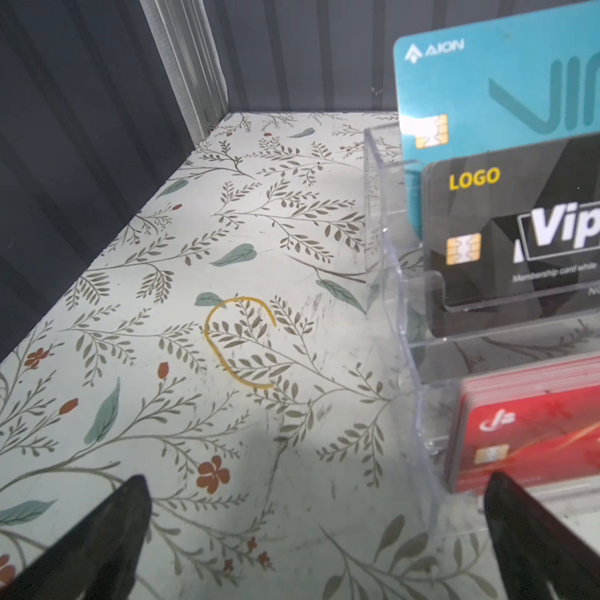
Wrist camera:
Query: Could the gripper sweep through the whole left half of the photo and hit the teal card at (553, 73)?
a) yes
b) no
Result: b
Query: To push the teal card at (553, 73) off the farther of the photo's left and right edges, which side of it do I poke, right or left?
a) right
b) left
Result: a
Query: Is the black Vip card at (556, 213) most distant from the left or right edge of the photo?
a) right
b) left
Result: b
